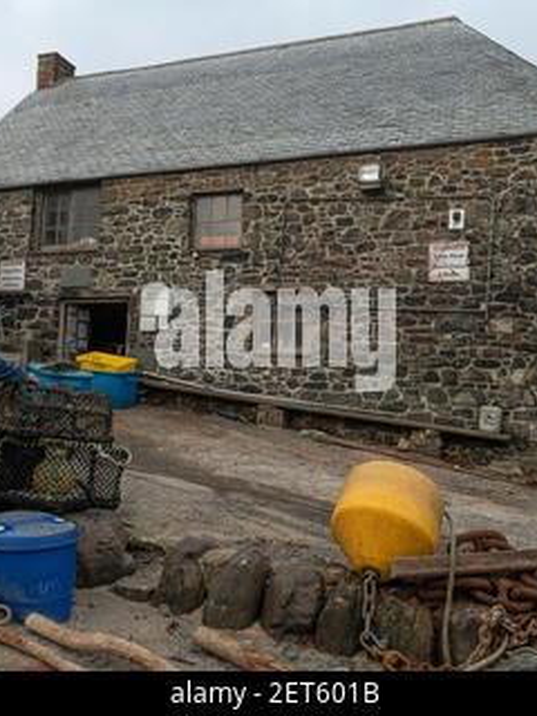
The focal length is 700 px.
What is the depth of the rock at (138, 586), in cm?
478.9
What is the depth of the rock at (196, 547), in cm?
479.7
